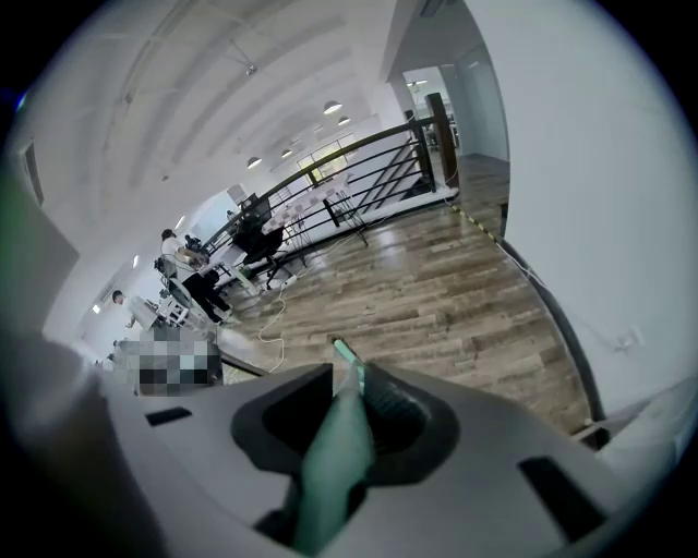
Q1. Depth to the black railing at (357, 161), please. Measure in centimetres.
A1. About 184.0 cm from the camera.

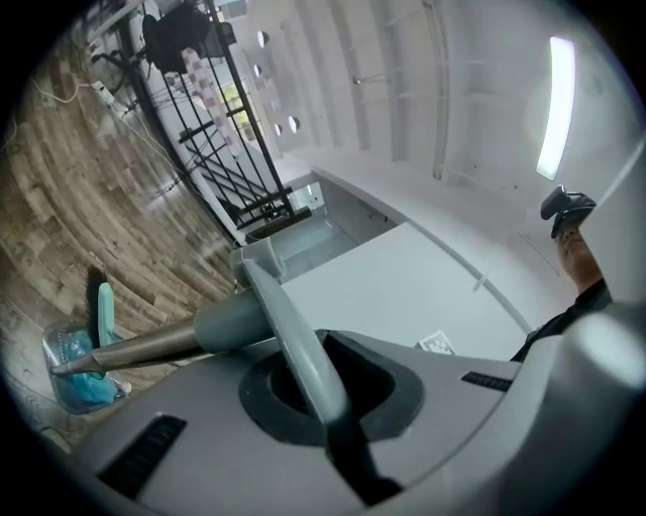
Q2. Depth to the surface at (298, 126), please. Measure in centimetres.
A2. About 394.7 cm from the camera.

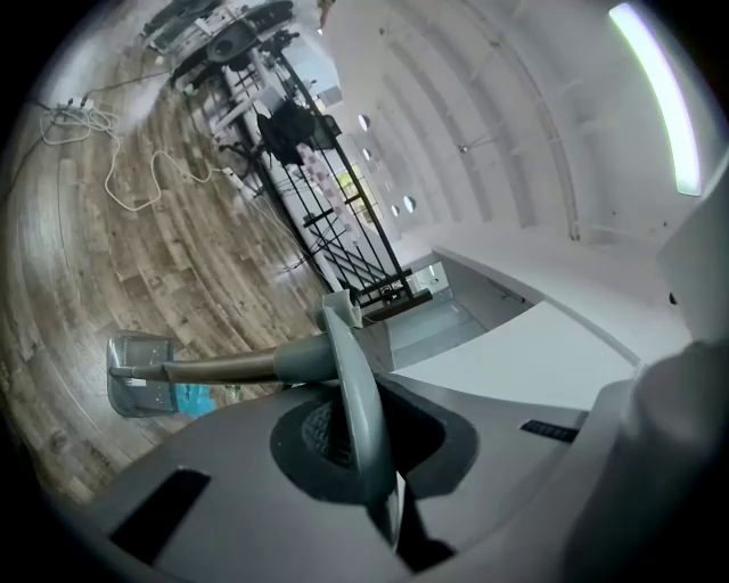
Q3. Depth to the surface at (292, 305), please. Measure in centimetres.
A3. About 145.6 cm from the camera.

